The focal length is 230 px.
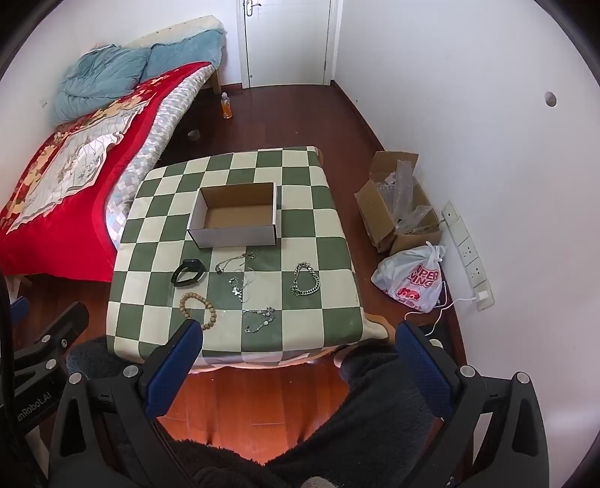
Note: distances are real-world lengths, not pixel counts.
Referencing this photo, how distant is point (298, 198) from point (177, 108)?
0.941 m

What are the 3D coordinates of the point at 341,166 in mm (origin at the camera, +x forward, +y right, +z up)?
(1311, 259, 534)

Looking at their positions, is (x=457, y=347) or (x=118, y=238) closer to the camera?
(x=118, y=238)

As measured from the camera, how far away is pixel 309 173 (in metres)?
0.617

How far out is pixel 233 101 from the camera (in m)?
1.775

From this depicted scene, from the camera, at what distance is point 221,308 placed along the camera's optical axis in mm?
427

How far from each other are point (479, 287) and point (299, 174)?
2.439 ft

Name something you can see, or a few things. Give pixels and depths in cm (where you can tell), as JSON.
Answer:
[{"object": "plastic bag", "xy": [413, 282], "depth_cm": 77.5}, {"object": "bead bracelet", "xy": [198, 309]}]

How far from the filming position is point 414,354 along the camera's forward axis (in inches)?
3.27

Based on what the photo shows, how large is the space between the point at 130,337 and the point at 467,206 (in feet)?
3.624

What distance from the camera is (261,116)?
63.06 inches

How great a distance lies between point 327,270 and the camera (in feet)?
1.556

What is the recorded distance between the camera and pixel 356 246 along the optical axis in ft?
3.385

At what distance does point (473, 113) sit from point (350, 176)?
2.663 ft

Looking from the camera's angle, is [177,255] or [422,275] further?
[422,275]

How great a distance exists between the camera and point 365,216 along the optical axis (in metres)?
0.992

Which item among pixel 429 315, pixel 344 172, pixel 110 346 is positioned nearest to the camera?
pixel 110 346

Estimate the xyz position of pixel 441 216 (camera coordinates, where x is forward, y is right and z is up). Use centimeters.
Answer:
(85.6, 62.2, 17.1)
